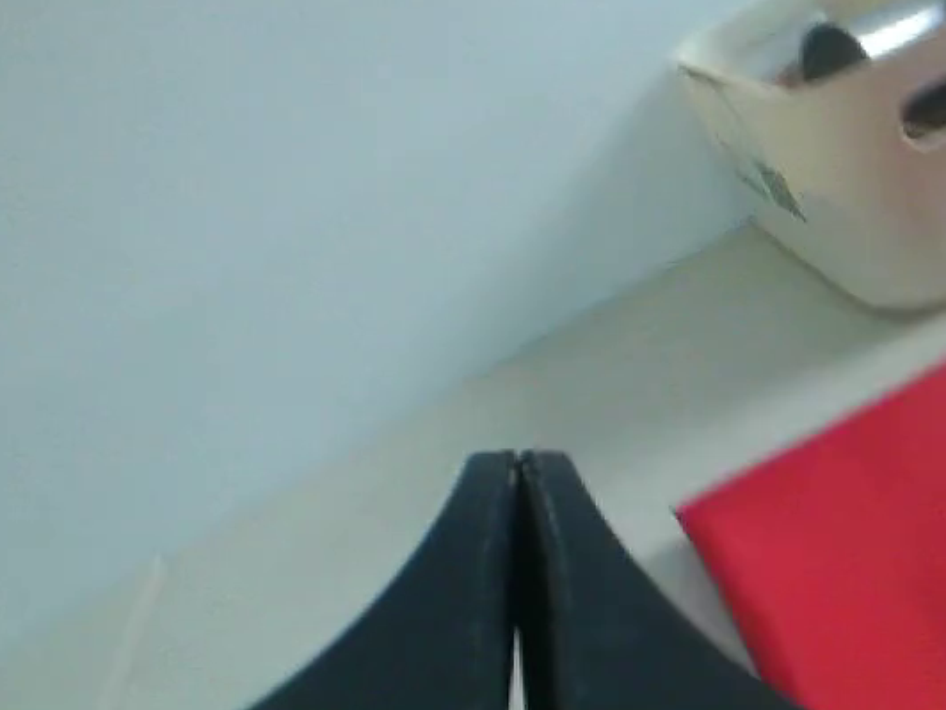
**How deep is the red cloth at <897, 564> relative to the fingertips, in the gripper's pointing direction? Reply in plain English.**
0.190 m forward.

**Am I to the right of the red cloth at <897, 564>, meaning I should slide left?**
No.

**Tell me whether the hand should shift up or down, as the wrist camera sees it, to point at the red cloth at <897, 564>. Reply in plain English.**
Down, in its own frame.

